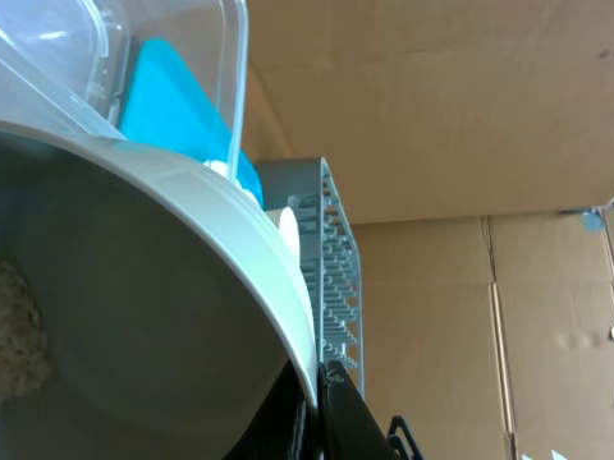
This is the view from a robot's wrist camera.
Prompt: What's the depth to point column 435, row 248?
Response: The range from the camera to point column 435, row 248 is 1173 millimetres.

Prompt: Kindly provide the distance between point column 573, row 86 and point column 262, row 74.
Response: The vector from point column 573, row 86 to point column 262, row 74 has a length of 508 millimetres.

Prompt: depth of point column 557, row 183
Response: The depth of point column 557, row 183 is 964 millimetres.

Prompt: distance from camera to point column 262, row 74?
Response: The estimated depth of point column 262, row 74 from the camera is 671 millimetres.

Prompt: Which of point column 573, row 86 and point column 528, row 143 is at the front, depth-wise?
Response: When point column 573, row 86 and point column 528, row 143 are compared by distance to the camera, the closer is point column 573, row 86.

Prompt: Is point column 560, row 404 less than 1300 millimetres out from the lens?
Response: Yes

Prompt: What depth would a depth sensor at the camera report for point column 347, row 263?
Response: Point column 347, row 263 sits 951 millimetres from the camera.

